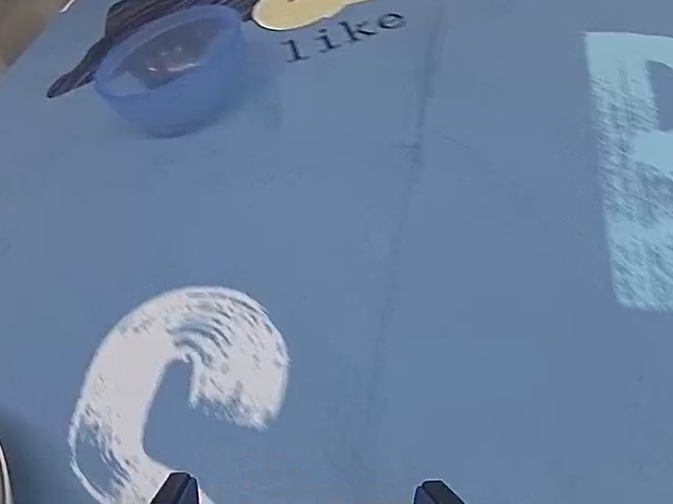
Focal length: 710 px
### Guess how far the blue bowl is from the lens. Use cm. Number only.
43.8

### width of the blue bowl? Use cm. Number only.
8.5

